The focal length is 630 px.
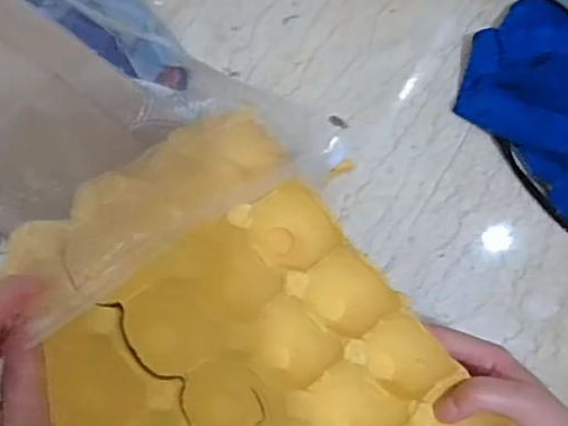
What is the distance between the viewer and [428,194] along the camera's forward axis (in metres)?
0.512

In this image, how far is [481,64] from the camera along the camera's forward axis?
1.687ft

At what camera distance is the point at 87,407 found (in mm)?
337

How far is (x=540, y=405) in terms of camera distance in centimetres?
36.0

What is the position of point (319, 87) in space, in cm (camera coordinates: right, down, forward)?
(2.9, -10.2, 52.2)

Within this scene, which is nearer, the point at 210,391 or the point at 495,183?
the point at 210,391

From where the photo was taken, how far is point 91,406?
336mm

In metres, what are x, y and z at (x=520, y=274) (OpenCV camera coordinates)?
(0.190, 0.050, 0.501)

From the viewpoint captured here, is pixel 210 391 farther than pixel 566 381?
No

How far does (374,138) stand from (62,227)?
0.884ft

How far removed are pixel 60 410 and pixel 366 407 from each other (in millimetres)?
173

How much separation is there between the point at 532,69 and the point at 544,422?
28.3 cm

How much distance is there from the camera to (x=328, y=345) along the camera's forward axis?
35.8cm

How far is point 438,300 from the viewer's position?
0.501 metres

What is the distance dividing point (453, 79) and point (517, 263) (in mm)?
160

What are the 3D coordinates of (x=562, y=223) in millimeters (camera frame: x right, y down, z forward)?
(227, 9, 509)

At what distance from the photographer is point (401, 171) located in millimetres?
515

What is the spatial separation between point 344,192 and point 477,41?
0.534 ft

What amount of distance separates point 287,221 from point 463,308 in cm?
18.6

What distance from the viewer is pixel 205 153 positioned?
378mm

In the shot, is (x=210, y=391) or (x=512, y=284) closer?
(x=210, y=391)
